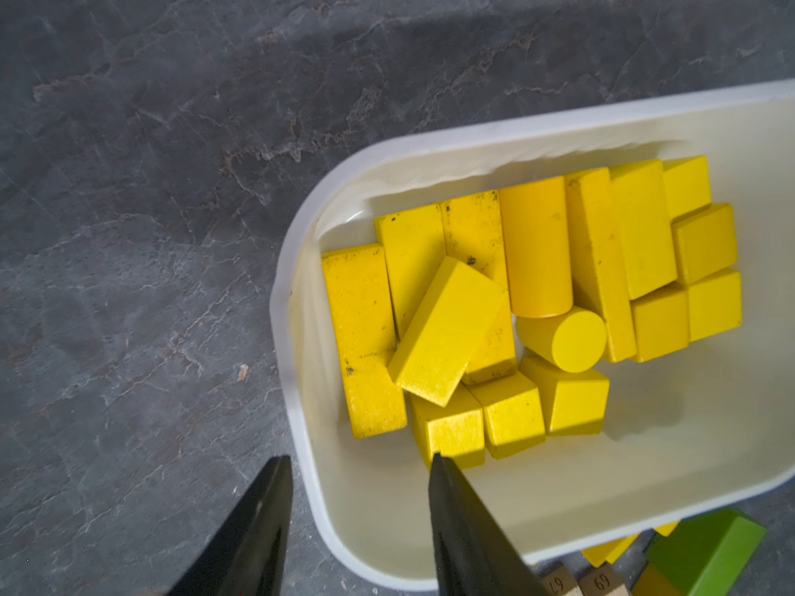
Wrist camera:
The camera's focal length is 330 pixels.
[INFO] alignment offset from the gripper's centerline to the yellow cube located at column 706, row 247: Right: 6.7 inches and up: 1.3 inches
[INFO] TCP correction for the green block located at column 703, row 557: Right: 8.6 inches and down: 5.9 inches
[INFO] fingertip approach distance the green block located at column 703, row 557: 2.1 inches
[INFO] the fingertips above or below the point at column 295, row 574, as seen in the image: Above
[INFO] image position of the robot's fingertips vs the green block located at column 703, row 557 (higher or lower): Higher
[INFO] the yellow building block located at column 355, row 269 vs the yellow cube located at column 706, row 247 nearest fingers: The yellow building block
